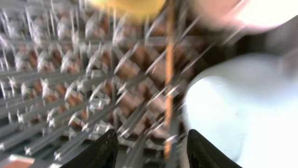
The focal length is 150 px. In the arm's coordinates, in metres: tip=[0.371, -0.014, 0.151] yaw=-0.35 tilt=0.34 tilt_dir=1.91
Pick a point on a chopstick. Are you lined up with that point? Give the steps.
Chopstick: at (169, 70)
Where the gripper would land: (170, 89)
Error right in the image: about -0.002 m
Error up in the image: about 0.029 m
Image right, in the arm's axes = (cos(yaw), sin(yaw)) = (cos(-0.35), sin(-0.35)) = (0.939, -0.343)
Image up, in the arm's axes = (-sin(yaw), cos(yaw)) = (0.343, 0.939)
Move = error right * image right + error up * image up = -0.002 * (0.939, -0.343) + 0.029 * (0.343, 0.939) = (0.008, 0.028) m
New position = tip + move = (0.371, -0.014) + (0.008, 0.028) = (0.379, 0.014) m
Distance to move = sqrt(0.008^2 + 0.028^2) = 0.029 m
Lined up (within 0.02 m)? 0.029 >= 0.02, so no
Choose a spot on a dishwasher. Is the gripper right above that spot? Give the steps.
Dishwasher: at (55, 93)
Where the gripper would land: (170, 89)
Error right in the image: about -0.222 m
Error up in the image: about -0.026 m
Image right, in the arm's axes = (cos(yaw), sin(yaw)) = (cos(-0.35), sin(-0.35)) = (0.939, -0.343)
Image up, in the arm's axes = (-sin(yaw), cos(yaw)) = (0.343, 0.939)
Move = error right * image right + error up * image up = -0.222 * (0.939, -0.343) + (-0.026) * (0.343, 0.939) = (-0.217, 0.052) m
New position = tip + move = (0.371, -0.014) + (-0.217, 0.052) = (0.154, 0.038) m
Distance to move = sqrt((-0.217)^2 + 0.052^2) = 0.223 m
Lined up (within 0.02 m)? 0.223 >= 0.02, so no
